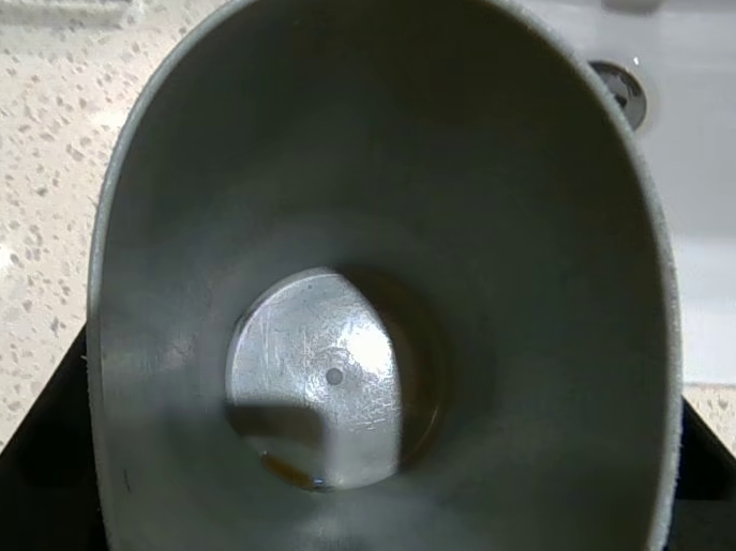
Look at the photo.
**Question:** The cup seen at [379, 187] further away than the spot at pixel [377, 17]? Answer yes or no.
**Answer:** Yes.

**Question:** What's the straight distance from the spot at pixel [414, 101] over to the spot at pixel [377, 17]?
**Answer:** Between the spot at pixel [414, 101] and the spot at pixel [377, 17], the distance is 1.8 cm.

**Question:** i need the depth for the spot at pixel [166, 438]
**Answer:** The spot at pixel [166, 438] is at a depth of 10.3 cm.

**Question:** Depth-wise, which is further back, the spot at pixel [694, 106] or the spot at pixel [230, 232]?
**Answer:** Out of the spot at pixel [694, 106] and the spot at pixel [230, 232], the one further from the camera is the spot at pixel [694, 106].

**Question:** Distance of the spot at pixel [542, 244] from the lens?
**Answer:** The estimated depth of the spot at pixel [542, 244] from the camera is 11.0 cm.

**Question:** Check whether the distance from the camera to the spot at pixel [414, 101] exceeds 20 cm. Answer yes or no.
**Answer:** No.

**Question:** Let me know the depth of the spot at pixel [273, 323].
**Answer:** The spot at pixel [273, 323] lies at roughly 16.2 cm from the camera.

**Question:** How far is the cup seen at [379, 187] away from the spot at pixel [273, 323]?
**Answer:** The distance of the cup seen at [379, 187] from the spot at pixel [273, 323] is about 4.6 cm.

